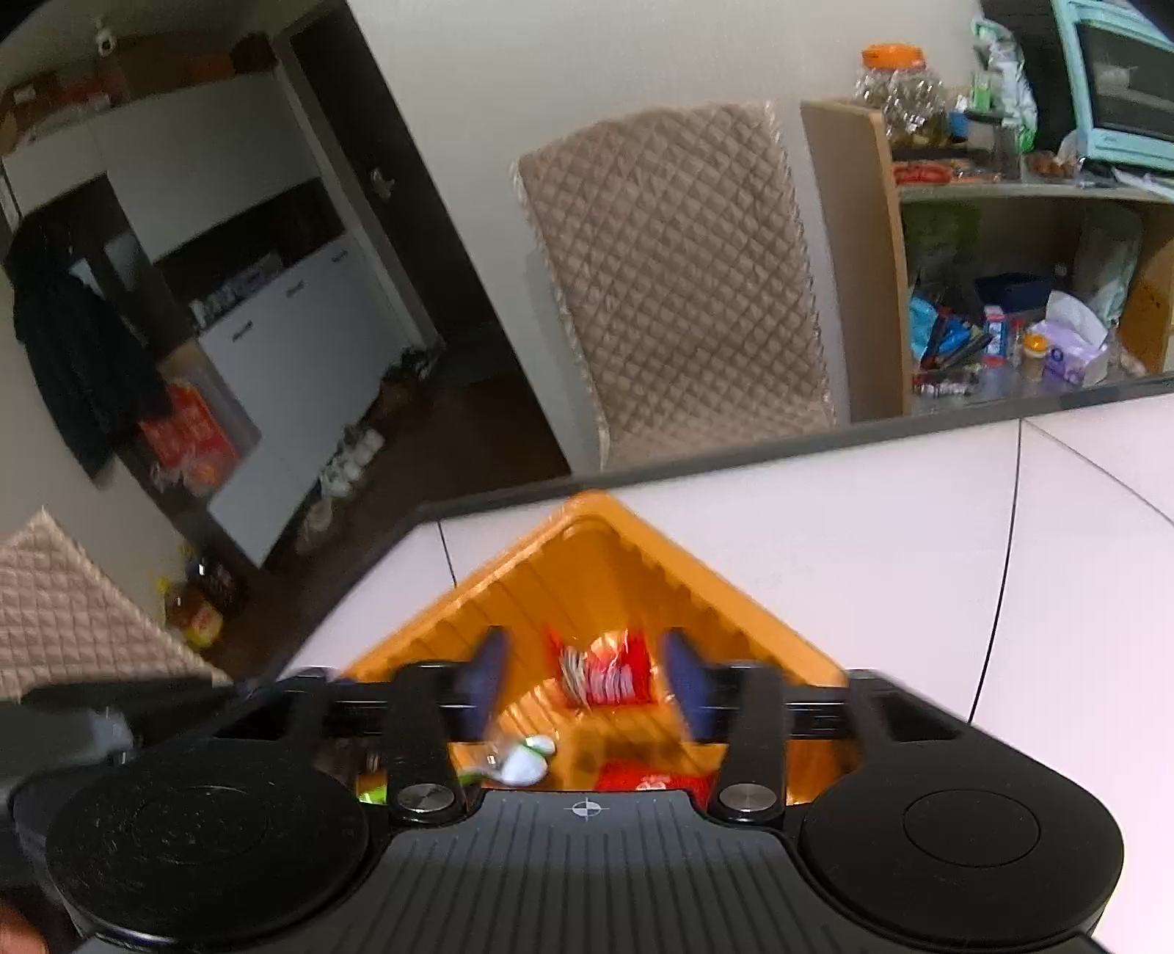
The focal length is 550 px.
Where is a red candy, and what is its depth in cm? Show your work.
Location: (601, 677)
Opposite edges: (556, 670), (651, 666)
Apparent size = sqrt((651 - 556)^2 + (670 - 666)^2) = 95 px
True size ≈ 4.8 cm
Distance = focal length * true size / apparent size = 550 * 4.8 / 95 = 27.8 cm
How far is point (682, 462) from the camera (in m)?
0.370
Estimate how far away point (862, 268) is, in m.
0.773
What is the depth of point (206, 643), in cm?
169.3
